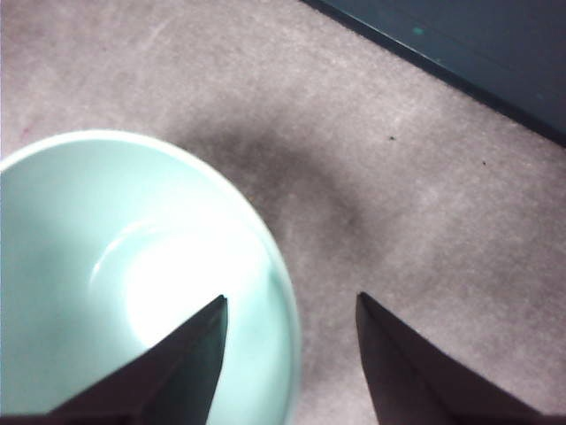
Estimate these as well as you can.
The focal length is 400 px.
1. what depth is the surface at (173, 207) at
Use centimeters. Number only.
15.1
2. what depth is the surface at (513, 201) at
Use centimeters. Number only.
14.5
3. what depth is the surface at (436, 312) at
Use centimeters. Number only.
14.8
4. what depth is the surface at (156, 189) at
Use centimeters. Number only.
14.4
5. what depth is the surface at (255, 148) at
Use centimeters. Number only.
16.3
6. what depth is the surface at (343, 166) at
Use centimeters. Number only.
15.6
